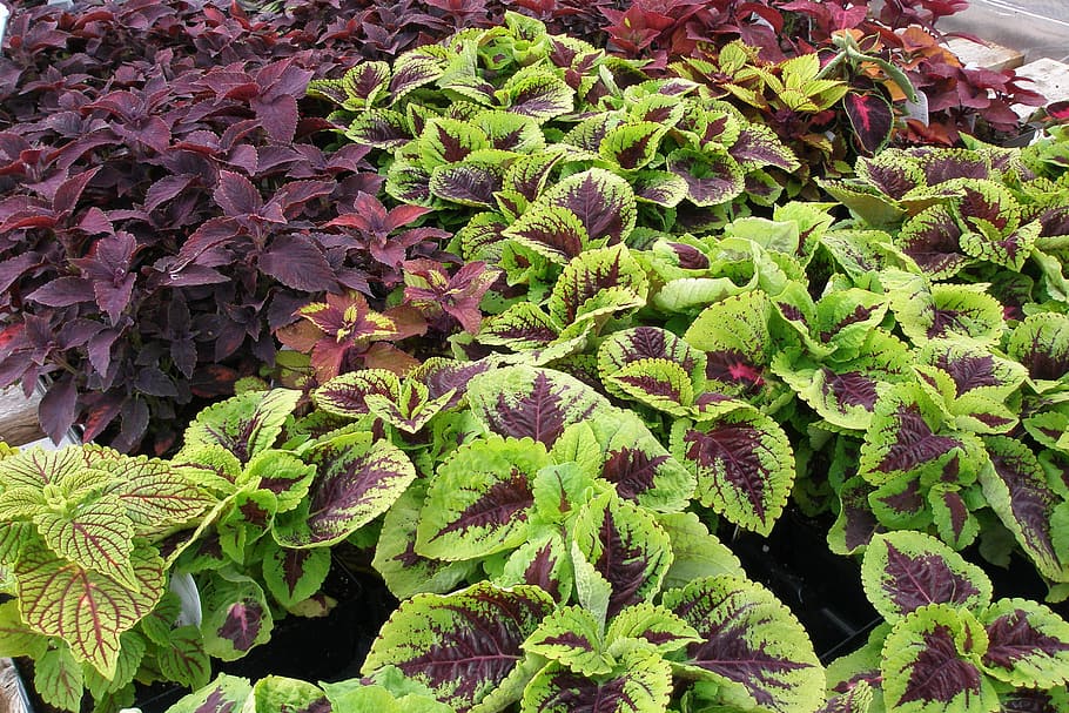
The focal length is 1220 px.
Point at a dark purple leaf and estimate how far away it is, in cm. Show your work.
Position in the image: (297, 264)
Edge pixels: (268, 248), (336, 284)
Size in pixels = sqrt((336 - 268)^2 + (284 - 248)^2) = 77 px
Actual size: about 6.0 cm
Depth = focal length * actual size / size in pixels = 1220 * 6.0 / 77 = 95.1 cm
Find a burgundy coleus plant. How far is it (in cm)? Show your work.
Position in the image: (353, 335)
Edge pixels: (278, 335), (422, 333)
Size in pixels = sqrt((422 - 278)^2 + (335 - 333)^2) = 144 px
Actual size: about 10.8 cm
Depth = focal length * actual size / size in pixels = 1220 * 10.8 / 144 = 91.5 cm
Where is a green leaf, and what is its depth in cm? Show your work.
Position in the image: (86, 601)
Edge pixels: (19, 596), (152, 609)
Size in pixels = sqrt((152 - 19)^2 + (609 - 596)^2) = 134 px
Actual size: about 7.4 cm
Depth = focal length * actual size / size in pixels = 1220 * 7.4 / 134 = 67.4 cm
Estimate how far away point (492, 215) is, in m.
1.05
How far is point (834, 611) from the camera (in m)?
0.89
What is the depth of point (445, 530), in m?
0.73
